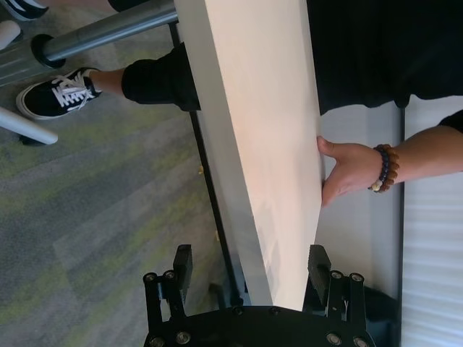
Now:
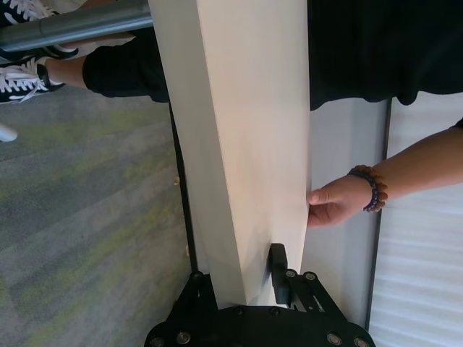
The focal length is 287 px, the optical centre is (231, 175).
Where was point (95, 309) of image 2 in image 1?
[140, 291]
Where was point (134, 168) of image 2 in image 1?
[160, 161]
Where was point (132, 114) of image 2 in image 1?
[153, 110]
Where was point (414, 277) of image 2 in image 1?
[445, 242]
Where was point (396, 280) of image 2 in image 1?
[425, 247]
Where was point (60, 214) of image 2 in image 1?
[100, 206]
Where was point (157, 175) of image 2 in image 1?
[182, 165]
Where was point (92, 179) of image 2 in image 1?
[125, 173]
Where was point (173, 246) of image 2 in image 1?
[204, 232]
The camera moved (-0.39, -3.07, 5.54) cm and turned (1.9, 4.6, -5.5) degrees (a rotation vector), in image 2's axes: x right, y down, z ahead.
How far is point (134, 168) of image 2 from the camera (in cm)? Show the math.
Match in image 1: (160, 161)
Lens distortion: small
With the camera's turn undone = (160, 161) rotated by (-1.9, -4.6, 5.5) degrees = (136, 162)
Parallax in y = 162 − 168 = -6 px, too small to triangulate
Depth by eye ≈ 122.6 cm
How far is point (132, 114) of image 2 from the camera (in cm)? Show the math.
Match in image 1: (153, 110)
Lens distortion: small
With the camera's turn undone = (153, 110) rotated by (-1.9, -4.6, 5.5) degrees = (135, 110)
Parallax in y = 110 − 114 = -4 px, too small to triangulate
Depth by eye ≈ 119.9 cm
